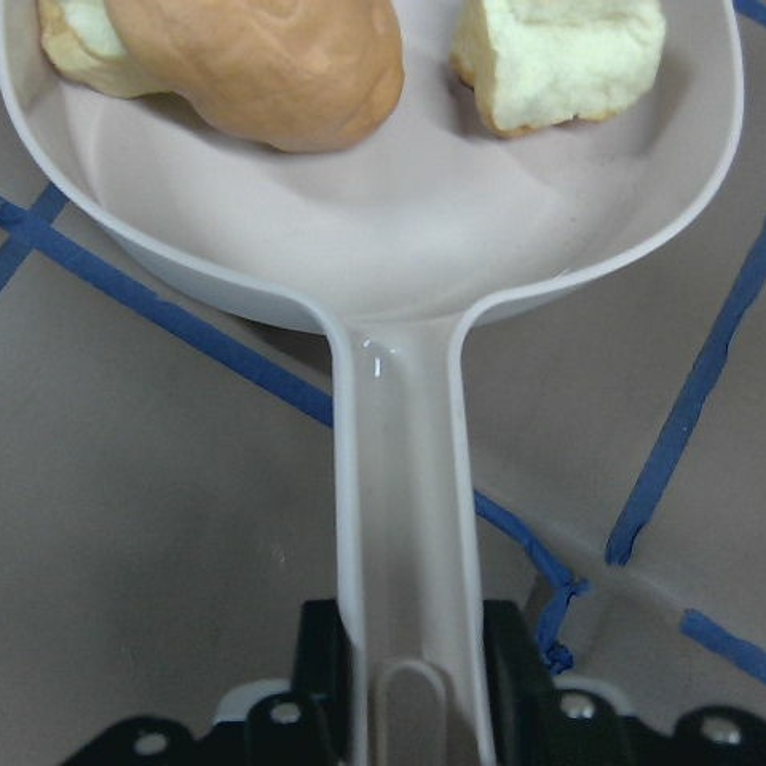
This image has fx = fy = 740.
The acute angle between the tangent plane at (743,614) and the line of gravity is 90°.
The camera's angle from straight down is 14°.
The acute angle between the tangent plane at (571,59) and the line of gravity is 55°.
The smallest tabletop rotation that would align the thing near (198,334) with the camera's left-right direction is 30°.
